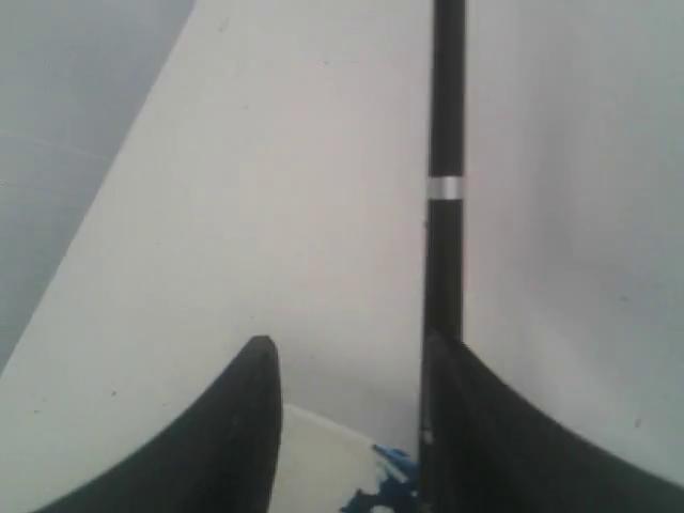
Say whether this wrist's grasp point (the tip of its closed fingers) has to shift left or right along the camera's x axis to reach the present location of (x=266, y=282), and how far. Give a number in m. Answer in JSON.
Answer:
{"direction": "left", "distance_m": 0.033}

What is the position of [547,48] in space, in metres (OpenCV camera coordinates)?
(0.060, -0.054, 0.155)

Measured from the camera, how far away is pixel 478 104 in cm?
16.8

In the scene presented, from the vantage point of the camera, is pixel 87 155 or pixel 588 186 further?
pixel 87 155

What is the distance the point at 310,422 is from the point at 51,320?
10.25 inches

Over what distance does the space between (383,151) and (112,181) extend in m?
0.220

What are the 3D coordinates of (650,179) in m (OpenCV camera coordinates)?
(0.077, -0.013, 0.132)

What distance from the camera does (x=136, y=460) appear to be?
0.076 m

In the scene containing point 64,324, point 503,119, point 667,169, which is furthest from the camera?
point 64,324

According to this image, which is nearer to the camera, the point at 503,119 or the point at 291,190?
the point at 503,119

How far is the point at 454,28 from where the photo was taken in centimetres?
17.9

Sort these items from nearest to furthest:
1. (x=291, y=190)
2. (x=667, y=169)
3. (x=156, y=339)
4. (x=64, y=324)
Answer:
(x=667, y=169)
(x=291, y=190)
(x=156, y=339)
(x=64, y=324)

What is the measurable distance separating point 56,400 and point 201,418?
305 millimetres

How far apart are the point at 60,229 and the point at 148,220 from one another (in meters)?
0.195

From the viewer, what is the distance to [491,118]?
164 mm

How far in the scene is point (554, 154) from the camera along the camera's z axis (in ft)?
0.488

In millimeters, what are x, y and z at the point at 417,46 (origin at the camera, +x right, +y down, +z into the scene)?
(27, -66, 189)

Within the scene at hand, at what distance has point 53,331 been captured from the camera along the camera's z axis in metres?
0.359

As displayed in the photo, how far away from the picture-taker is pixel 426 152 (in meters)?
0.179

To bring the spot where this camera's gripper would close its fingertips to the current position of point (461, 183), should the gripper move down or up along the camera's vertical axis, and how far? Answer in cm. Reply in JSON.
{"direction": "up", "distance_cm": 4.9}

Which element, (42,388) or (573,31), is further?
(42,388)

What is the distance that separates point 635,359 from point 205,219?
0.196 meters

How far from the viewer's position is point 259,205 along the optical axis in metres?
0.236

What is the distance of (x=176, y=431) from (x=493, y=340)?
0.099 meters

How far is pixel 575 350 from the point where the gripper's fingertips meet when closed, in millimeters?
62

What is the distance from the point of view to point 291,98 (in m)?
0.232

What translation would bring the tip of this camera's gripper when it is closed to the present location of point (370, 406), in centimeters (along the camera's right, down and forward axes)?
(0.8, 2.5, 5.7)
